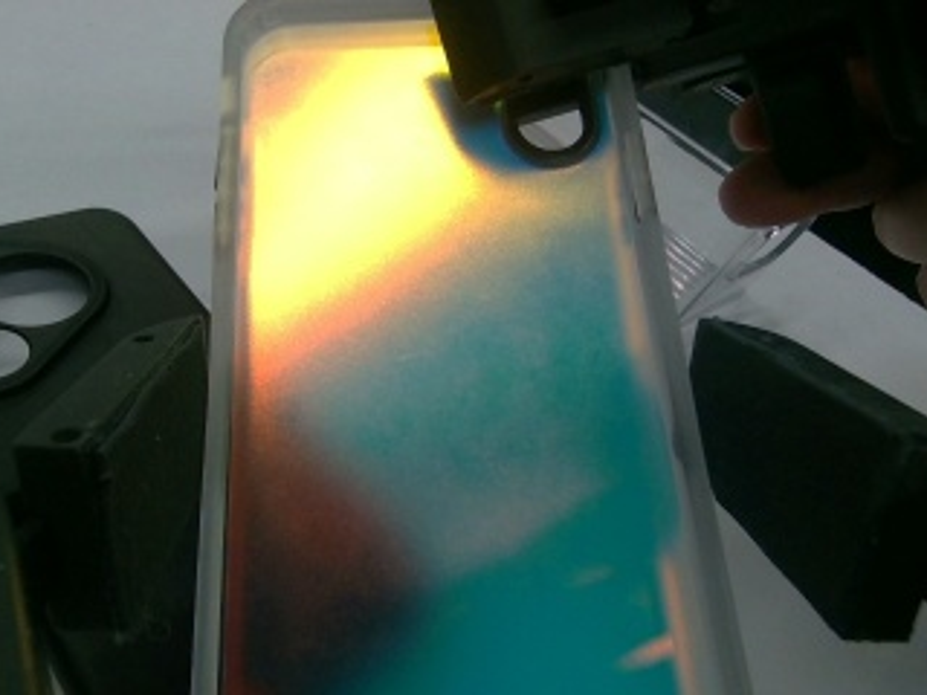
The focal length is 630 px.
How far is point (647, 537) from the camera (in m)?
0.082
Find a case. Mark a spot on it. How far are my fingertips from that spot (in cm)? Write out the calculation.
Where the fingertips would meet: pixel (438, 359), depth: about 11.2 cm
Case: pixel (450, 403), depth: about 8.8 cm
Ahead = object depth - fingertip depth = 8.8 - 11.2 = -2.4 cm
Right of the fingertips: about 0.0 cm
Down from the fingertips: about 0.6 cm
Straight-line distance = sqrt(ahead^2 + right^2 + down^2) = sqrt((-2.4)^2 + 0.0^2 + 0.6^2) = 2.5 cm
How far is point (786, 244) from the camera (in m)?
0.295
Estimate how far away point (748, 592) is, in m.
0.192
